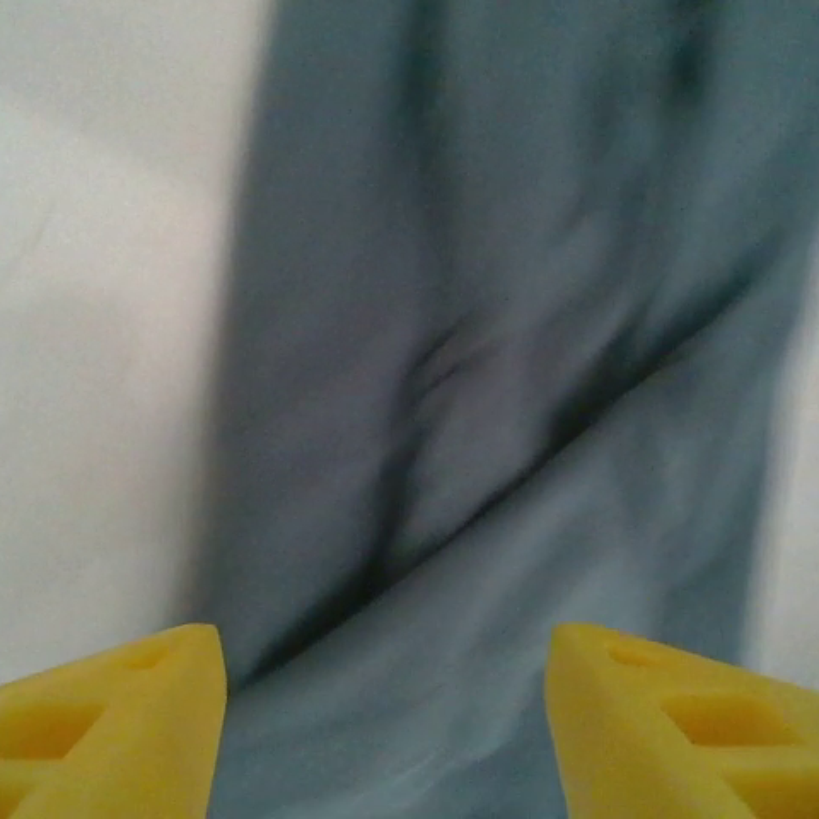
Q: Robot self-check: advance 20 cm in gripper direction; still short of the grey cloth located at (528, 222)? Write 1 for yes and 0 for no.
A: 0
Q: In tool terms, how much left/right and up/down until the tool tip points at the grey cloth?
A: Adjust 4.5 cm to the right and 3.4 cm up.
